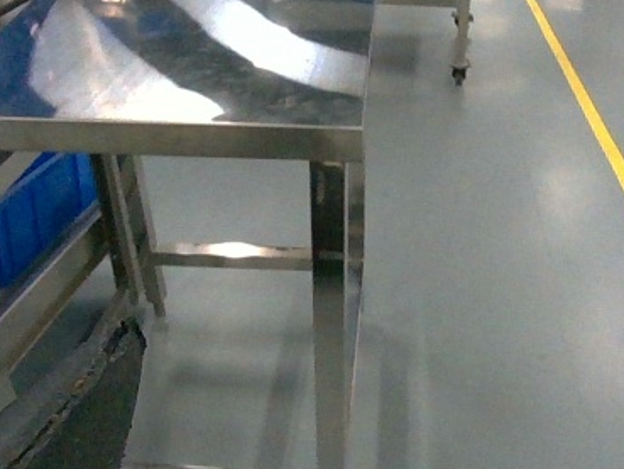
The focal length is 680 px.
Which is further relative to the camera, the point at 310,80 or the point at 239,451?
the point at 239,451

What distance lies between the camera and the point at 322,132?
65.8 centimetres

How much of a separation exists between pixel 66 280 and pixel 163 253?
0.211 metres

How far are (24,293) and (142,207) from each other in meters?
0.309

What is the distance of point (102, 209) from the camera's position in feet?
4.789

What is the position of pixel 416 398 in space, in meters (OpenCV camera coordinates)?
(0.216, 0.335, 1.404)

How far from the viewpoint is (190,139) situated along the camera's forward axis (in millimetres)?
677

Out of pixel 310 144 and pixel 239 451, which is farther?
pixel 239 451

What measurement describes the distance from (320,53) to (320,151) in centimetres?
22.9

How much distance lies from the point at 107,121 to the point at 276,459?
2.683ft

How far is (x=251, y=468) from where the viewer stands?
127.8 centimetres

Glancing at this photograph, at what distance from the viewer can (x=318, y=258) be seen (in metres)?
0.756

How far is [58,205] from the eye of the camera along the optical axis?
57.73 inches

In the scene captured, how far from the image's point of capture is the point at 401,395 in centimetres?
141.4

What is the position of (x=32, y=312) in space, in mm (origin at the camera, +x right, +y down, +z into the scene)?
(-503, 139, 1274)

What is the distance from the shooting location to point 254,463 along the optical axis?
128.5 centimetres

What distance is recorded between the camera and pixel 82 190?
1.566 meters

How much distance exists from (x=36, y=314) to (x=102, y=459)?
128.7 cm

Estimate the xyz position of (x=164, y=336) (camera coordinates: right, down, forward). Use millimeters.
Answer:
(-331, 229, 1584)

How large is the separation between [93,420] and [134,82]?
0.737 meters
